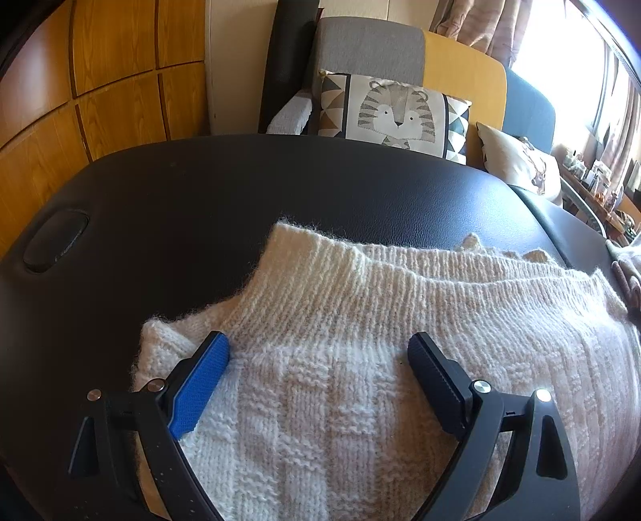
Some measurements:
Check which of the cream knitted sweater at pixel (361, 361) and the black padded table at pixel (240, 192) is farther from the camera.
The black padded table.
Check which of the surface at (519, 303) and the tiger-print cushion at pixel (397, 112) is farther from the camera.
The tiger-print cushion at pixel (397, 112).
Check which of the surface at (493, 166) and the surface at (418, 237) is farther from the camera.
The surface at (493, 166).
